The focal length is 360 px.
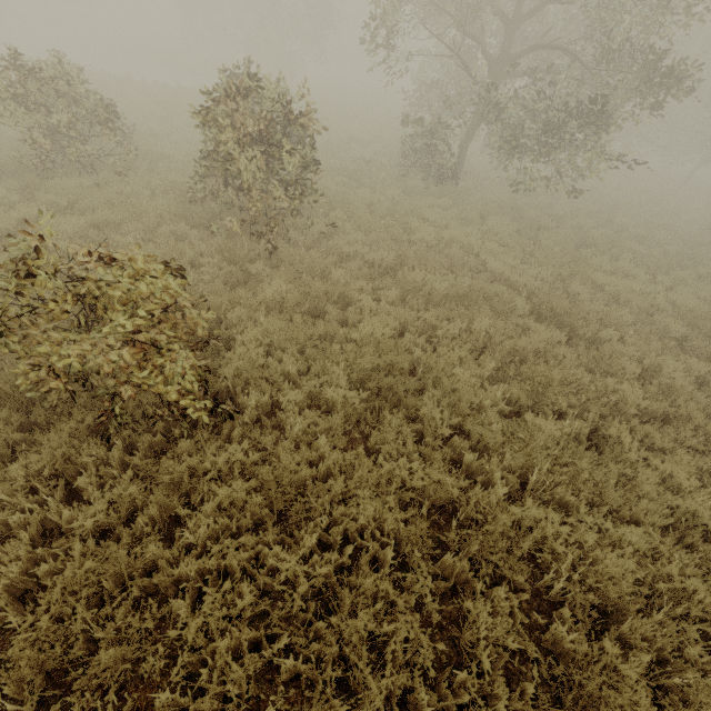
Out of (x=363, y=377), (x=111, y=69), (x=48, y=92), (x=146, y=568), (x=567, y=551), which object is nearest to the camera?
(x=146, y=568)

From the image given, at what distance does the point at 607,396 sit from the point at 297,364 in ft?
16.3

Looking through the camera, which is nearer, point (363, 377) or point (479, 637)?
point (479, 637)

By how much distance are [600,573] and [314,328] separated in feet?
15.2

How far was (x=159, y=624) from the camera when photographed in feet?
9.63

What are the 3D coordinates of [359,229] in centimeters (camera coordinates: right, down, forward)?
(10, -325, 916)

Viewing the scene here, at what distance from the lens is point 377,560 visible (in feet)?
11.8

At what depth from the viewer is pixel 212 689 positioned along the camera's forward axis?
8.25 ft

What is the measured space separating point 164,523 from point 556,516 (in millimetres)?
3897

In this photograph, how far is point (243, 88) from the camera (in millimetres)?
6188

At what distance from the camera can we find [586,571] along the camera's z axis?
358 centimetres

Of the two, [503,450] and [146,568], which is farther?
[503,450]

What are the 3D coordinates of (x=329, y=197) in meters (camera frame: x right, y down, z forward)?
(-0.80, -4.86, 10.91)

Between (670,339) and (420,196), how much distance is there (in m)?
8.36

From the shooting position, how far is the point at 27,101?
787cm

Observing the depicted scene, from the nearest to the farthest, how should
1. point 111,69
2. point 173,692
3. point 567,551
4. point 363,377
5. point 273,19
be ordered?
point 173,692, point 567,551, point 363,377, point 111,69, point 273,19

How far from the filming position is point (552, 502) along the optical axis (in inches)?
169

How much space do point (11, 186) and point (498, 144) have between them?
43.4ft

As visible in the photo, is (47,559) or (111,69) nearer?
(47,559)

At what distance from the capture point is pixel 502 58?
13023 mm

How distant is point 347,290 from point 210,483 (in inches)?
157
